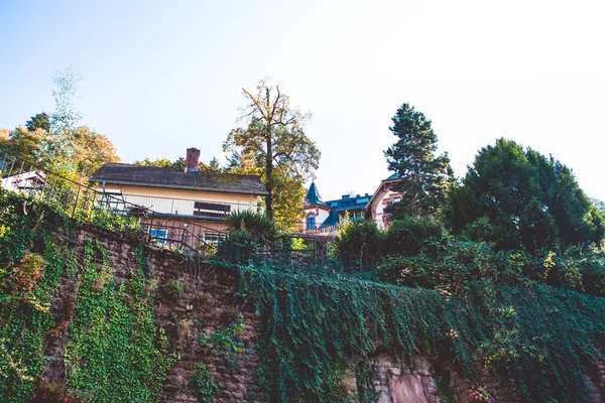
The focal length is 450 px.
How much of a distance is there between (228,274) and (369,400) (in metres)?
4.04

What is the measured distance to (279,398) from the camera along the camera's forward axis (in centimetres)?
863

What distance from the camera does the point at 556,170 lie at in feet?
58.0

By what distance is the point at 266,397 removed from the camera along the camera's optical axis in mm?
8680

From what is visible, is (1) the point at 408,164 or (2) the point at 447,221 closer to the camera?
(2) the point at 447,221

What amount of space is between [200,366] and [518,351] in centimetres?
803

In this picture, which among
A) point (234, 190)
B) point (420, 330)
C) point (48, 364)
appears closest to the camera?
point (48, 364)

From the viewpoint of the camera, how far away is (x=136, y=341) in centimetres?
802

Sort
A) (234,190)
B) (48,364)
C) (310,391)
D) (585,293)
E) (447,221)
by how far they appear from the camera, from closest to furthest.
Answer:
(48,364)
(310,391)
(585,293)
(447,221)
(234,190)

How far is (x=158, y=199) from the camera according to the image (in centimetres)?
2314

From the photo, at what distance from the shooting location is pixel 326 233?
88.4ft

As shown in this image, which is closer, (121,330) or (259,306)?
(121,330)

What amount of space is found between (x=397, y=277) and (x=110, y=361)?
25.7 feet

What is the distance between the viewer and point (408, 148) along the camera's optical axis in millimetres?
26578

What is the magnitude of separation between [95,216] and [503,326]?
1010 centimetres

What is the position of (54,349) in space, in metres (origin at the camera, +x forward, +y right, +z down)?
(7.02, -3.84, 2.29)

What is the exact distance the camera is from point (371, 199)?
3550 centimetres

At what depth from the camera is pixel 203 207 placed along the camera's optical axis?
76.5ft

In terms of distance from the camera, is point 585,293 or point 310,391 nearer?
point 310,391

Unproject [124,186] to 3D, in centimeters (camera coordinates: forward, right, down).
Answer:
(2309, -907, -75)

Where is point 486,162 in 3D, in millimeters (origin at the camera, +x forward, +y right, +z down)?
(17734, 7204, -1520)

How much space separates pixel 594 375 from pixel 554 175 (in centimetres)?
791

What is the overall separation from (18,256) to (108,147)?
28.7m
